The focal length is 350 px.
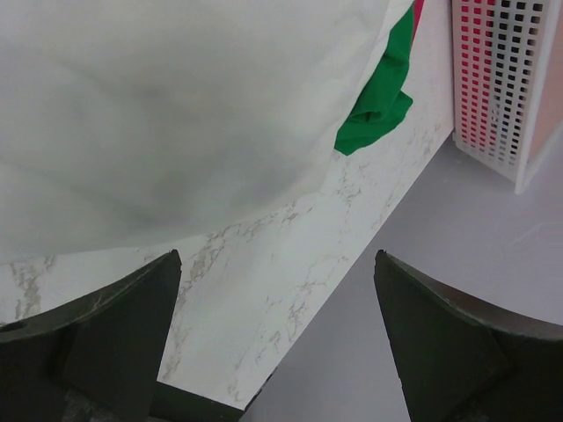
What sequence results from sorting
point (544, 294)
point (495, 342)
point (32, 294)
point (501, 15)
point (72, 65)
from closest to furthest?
1. point (495, 342)
2. point (72, 65)
3. point (32, 294)
4. point (501, 15)
5. point (544, 294)

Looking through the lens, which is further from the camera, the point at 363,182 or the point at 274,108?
the point at 363,182

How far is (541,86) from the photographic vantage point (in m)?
0.32

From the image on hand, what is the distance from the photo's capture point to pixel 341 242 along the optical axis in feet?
1.25

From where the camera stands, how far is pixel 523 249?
425 mm

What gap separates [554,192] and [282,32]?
1.597 ft

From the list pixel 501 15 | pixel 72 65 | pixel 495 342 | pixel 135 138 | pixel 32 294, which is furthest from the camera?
pixel 501 15

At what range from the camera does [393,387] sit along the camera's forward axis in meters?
0.39

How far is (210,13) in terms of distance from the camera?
118mm

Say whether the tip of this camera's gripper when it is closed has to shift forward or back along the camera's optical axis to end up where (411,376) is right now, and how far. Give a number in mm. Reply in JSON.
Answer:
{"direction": "back", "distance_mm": 42}

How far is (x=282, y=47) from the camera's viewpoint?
0.439 ft

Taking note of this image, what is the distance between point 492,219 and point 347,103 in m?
0.38

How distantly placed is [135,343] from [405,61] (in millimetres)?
206

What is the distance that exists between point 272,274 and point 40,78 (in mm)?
241

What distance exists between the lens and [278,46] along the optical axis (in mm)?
133

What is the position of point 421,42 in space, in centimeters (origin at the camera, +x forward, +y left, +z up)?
(34.6, -14.4, 17.2)

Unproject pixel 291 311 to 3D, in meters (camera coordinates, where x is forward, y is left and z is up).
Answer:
(0.363, -0.012, -0.105)

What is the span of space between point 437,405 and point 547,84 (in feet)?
1.39

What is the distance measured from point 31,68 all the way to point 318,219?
0.26 meters

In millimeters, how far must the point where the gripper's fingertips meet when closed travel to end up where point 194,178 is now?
50

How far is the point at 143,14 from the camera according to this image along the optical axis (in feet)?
0.37

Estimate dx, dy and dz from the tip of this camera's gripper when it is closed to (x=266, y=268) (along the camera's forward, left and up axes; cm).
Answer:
(15.9, 1.0, -3.0)

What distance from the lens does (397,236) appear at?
19.44 inches

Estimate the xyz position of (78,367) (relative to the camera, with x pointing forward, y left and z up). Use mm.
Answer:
(74, 44, -34)

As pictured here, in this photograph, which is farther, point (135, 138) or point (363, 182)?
point (363, 182)

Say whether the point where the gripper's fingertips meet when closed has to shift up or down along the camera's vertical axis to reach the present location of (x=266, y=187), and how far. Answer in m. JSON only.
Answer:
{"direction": "up", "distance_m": 0.033}

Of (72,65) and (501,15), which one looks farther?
(501,15)
